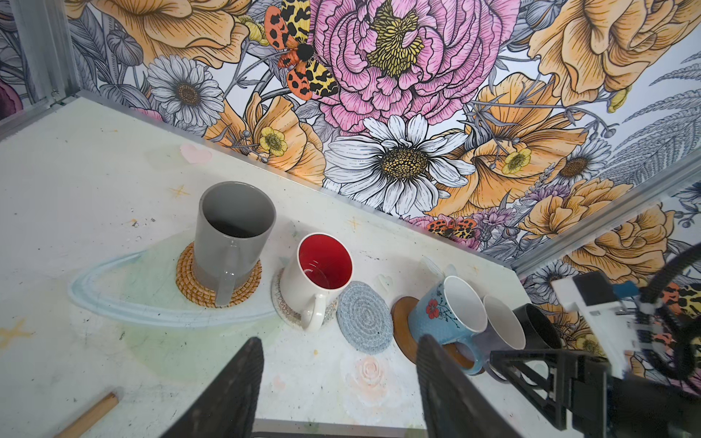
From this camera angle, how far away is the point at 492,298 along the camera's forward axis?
0.449 metres

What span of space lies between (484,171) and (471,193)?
6.5 centimetres

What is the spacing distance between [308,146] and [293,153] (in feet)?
0.120

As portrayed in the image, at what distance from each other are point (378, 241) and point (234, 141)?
1.209 feet

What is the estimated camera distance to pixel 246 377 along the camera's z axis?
7.8cm

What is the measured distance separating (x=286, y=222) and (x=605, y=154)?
2.335 feet

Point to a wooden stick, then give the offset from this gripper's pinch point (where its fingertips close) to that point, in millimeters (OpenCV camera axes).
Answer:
(90, 415), offset (-212, 111, 115)

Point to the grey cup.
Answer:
(234, 234)

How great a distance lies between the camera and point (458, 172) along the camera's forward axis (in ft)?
1.893

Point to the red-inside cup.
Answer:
(318,272)

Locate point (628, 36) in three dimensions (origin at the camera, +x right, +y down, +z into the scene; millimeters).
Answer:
(471, -267, 404)

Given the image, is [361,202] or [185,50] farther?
[361,202]

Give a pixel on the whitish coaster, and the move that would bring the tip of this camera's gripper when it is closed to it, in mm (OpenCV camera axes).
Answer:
(282, 307), offset (-84, 77, 255)

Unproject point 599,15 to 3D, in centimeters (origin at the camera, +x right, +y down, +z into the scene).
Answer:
(40.6, -28.7, 38.7)

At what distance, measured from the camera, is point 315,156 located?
547mm

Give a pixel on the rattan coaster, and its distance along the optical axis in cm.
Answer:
(190,280), 31.5 cm

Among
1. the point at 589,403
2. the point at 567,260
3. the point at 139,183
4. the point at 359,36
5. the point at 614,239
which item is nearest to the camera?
the point at 589,403

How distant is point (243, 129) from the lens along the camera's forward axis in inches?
19.91

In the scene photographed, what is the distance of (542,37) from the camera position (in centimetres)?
40.6

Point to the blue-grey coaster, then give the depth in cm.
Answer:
[364,322], 39.5 cm

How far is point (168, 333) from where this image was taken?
0.274 meters

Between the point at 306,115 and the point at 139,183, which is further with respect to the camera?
the point at 306,115

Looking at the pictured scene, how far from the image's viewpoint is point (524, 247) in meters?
0.771
